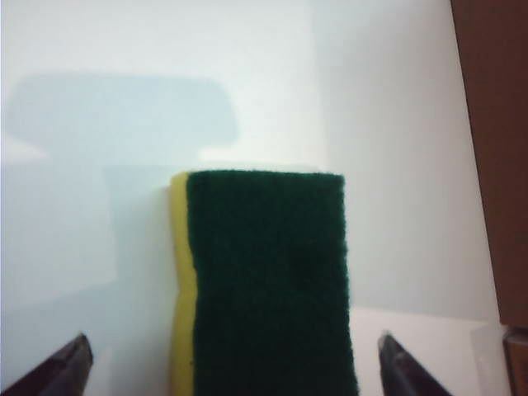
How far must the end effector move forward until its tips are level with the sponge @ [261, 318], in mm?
37 millimeters in the pointing direction.
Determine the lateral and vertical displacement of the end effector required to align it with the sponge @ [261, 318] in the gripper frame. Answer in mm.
The gripper should go 5 millimeters right and 29 millimeters down.
